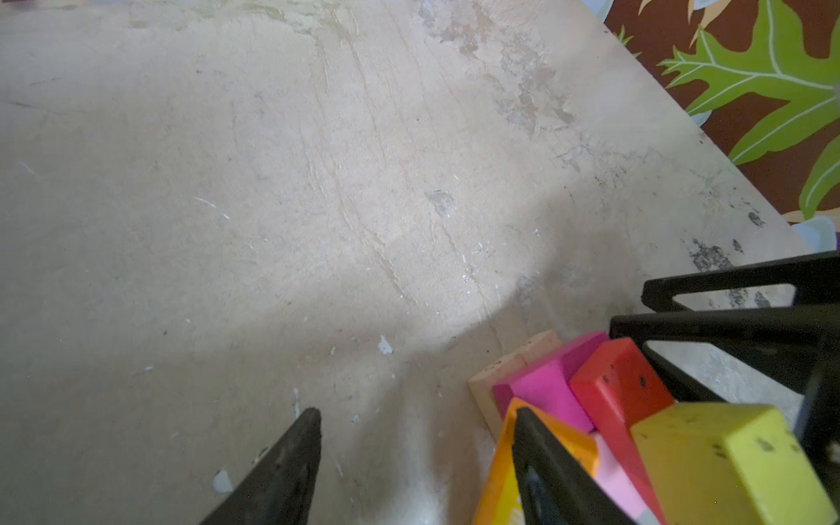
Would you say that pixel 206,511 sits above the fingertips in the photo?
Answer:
No.
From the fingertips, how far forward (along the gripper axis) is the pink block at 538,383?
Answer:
0.9 inches in the pointing direction.
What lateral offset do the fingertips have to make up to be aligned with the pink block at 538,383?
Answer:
1.9 inches to the right.
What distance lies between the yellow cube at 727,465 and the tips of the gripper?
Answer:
Roughly 3.4 inches.
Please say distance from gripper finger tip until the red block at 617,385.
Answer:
Approximately 3.1 inches.
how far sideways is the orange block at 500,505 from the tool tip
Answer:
My estimate is 1.1 inches to the right.
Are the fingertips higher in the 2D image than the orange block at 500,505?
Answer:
Yes.
